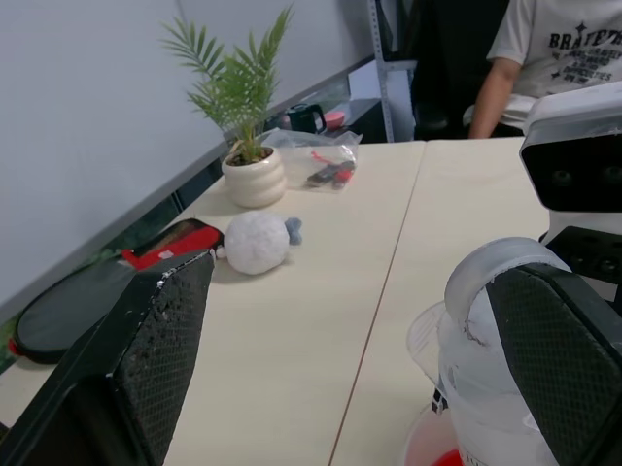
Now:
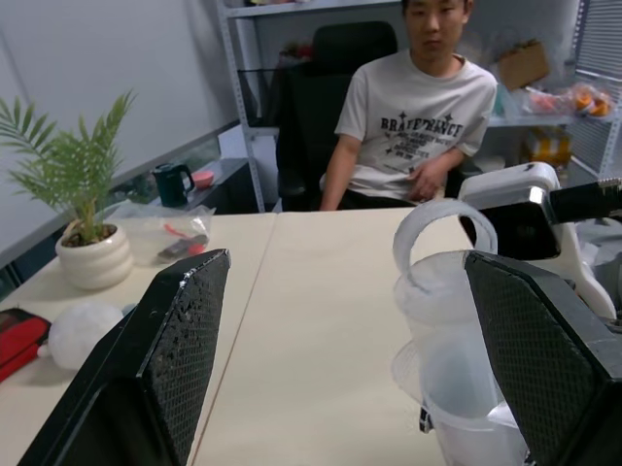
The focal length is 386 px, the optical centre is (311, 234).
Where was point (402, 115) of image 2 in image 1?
[581, 27]
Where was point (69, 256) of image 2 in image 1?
[233, 175]
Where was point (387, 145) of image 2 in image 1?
[554, 68]
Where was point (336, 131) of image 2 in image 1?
[489, 56]
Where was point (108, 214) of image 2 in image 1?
[263, 139]
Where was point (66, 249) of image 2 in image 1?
[231, 168]
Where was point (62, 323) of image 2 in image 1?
[235, 230]
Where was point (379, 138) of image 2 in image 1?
[544, 60]
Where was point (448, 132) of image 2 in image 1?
out of view
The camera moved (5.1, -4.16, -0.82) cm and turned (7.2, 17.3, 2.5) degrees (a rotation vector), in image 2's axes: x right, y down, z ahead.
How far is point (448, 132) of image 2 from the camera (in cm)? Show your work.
Match in image 1: out of view, so can't triangulate
Depth ~ 115.6 cm
